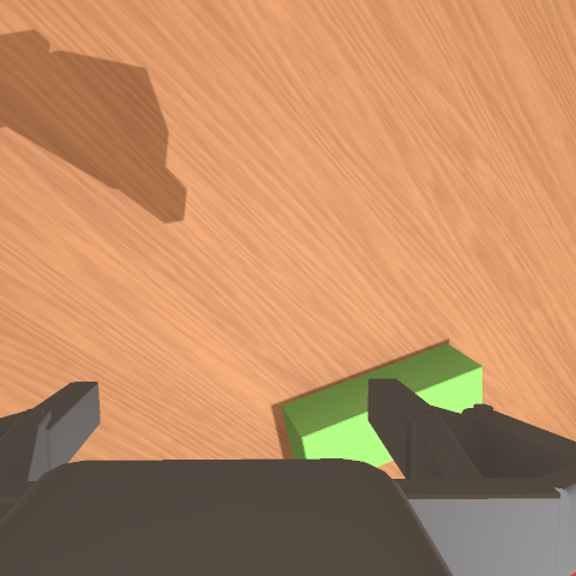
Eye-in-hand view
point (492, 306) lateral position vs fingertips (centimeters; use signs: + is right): 18.7
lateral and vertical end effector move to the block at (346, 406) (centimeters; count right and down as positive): [6.9, 5.7]
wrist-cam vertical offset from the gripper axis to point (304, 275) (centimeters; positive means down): -3.0
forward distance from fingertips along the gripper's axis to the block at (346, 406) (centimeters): 14.6
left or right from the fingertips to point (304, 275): right
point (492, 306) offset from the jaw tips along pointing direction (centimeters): 19.5
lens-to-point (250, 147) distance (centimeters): 25.0
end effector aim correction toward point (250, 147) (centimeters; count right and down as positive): [0.6, -10.3]
